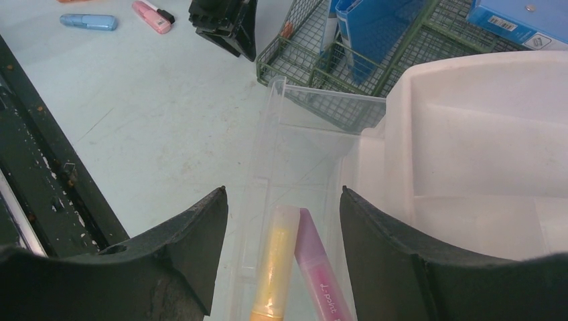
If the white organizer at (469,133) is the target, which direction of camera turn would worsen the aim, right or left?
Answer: left
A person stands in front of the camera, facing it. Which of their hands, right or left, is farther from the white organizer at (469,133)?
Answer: right
